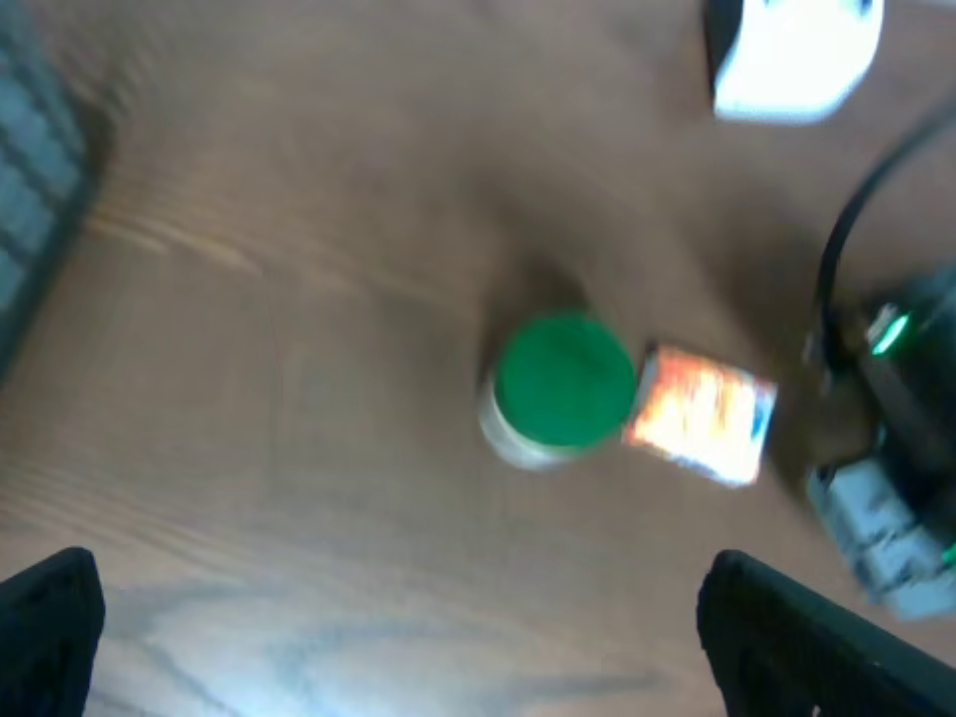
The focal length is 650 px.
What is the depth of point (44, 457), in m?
0.374
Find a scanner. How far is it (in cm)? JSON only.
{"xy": [793, 50], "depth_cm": 40.5}
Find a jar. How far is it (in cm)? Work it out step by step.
Position in the image: (560, 389)
Opposite edges: (517, 331), (588, 449)
Apparent size = sqrt((588 - 517)^2 + (449 - 331)^2) = 138 px
Real size ≈ 6.5 cm
Depth = focal length * real size / apparent size = 650 * 6.5 / 138 = 30.6 cm
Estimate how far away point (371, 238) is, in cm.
42.0
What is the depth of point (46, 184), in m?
0.351
